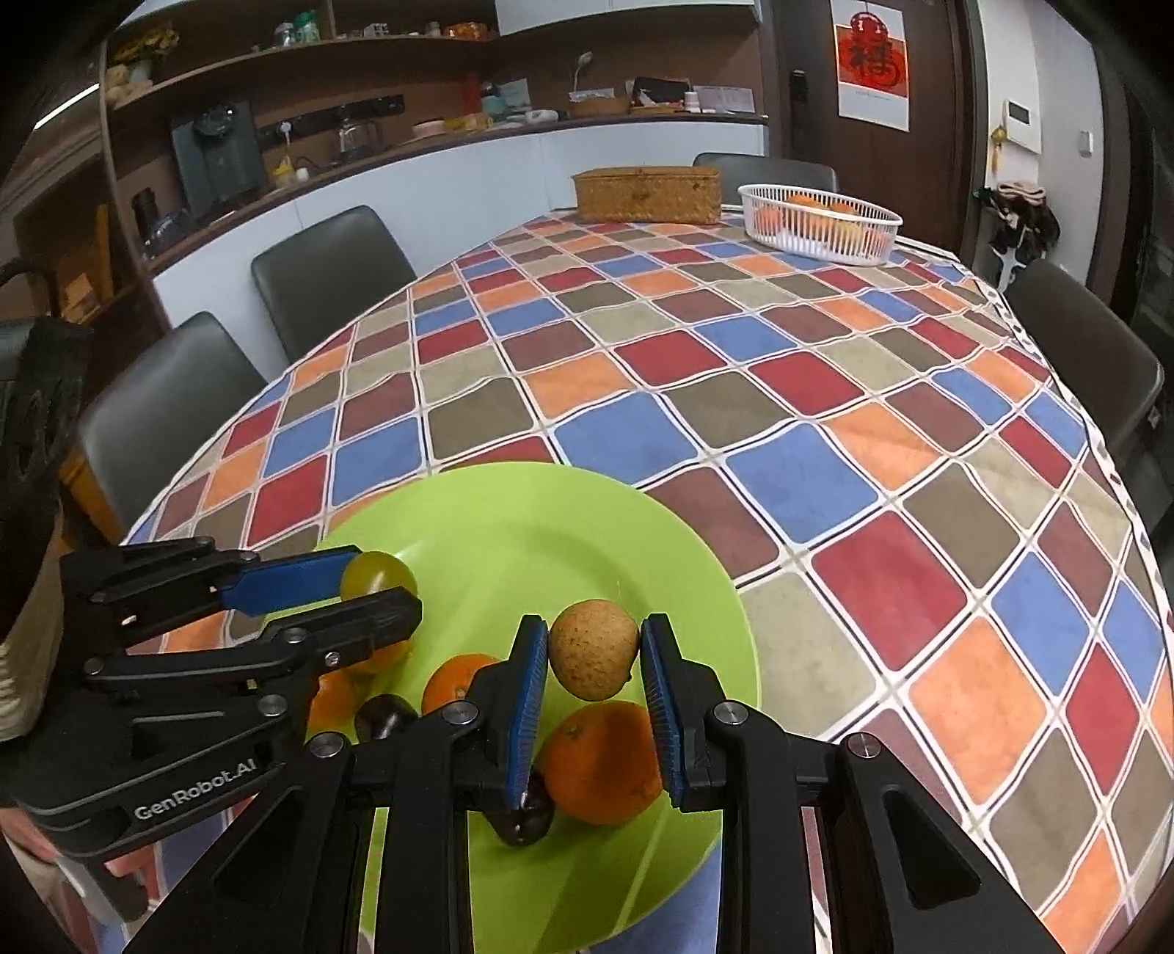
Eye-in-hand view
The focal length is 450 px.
So to get the white basket near x=858, y=236 to the brown fruit near x=593, y=634, are we moving it closer to the camera or farther from the camera?
Closer.
Down or up in the picture: which way must the green plate near x=495, y=541 go to end up at the white basket near x=858, y=236?
Up.
Given a 0.9 centimetres finger opening, is the brown fruit near x=593, y=634 too wide? Return a boolean.
True
left or right: which way does the brown fruit near x=593, y=634 go to reach the white basket near x=858, y=236?
Right.
In relation to the white basket near x=858, y=236, is the green plate near x=495, y=541 right or left in the image?
Left.
